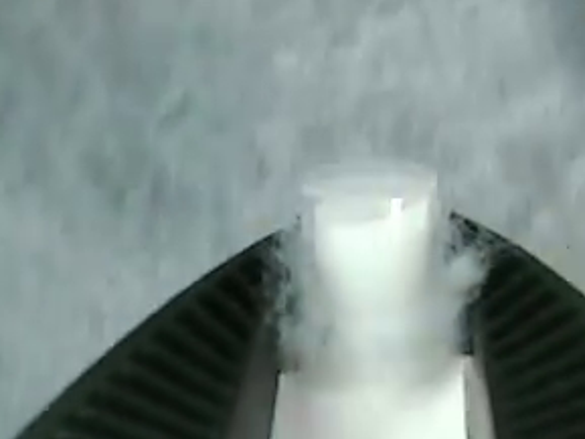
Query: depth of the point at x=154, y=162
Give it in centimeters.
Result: 16 cm
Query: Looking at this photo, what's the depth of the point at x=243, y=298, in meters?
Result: 0.12 m
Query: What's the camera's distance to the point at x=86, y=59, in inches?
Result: 6 in
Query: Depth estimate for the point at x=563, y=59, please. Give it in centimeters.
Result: 14 cm
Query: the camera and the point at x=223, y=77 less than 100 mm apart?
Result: no
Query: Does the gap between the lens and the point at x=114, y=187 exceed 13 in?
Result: no
